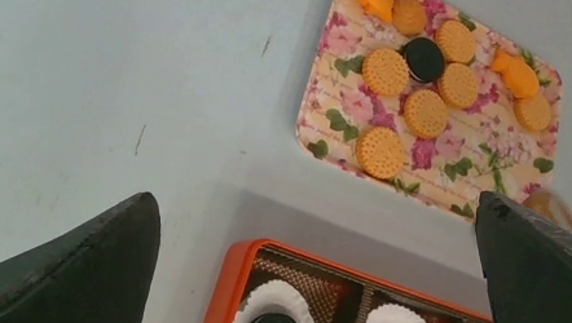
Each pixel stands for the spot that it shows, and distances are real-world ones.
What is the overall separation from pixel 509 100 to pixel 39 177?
46.4 centimetres

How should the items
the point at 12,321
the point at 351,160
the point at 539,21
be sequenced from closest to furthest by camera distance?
the point at 12,321 → the point at 351,160 → the point at 539,21

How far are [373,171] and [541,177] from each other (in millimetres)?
218

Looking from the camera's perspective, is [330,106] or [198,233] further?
[330,106]

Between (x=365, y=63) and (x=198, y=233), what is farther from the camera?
(x=365, y=63)

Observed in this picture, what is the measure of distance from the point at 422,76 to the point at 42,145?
34.2 cm

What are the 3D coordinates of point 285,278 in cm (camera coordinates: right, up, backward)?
(0.0, -9.4, -45.6)

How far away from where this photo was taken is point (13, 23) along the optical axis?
0.418m

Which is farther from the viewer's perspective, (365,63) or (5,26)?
(365,63)

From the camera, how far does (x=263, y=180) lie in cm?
47.3

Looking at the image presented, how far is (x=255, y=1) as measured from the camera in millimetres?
497

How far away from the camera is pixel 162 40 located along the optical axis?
458 millimetres

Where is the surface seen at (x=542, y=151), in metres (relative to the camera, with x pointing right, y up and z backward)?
(0.284, 0.011, -0.596)

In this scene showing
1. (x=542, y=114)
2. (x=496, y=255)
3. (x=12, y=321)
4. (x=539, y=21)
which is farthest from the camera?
(x=539, y=21)

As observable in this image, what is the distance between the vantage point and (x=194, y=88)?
463 mm

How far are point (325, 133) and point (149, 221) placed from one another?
364 millimetres

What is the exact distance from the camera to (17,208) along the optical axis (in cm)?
40.0

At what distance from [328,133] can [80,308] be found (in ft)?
1.332

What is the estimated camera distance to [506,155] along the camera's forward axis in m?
0.575

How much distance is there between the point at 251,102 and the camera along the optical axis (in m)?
0.480

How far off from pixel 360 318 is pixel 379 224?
10.1 centimetres

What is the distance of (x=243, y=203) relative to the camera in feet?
1.519

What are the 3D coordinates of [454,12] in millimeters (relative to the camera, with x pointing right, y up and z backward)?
(180, 159, -575)
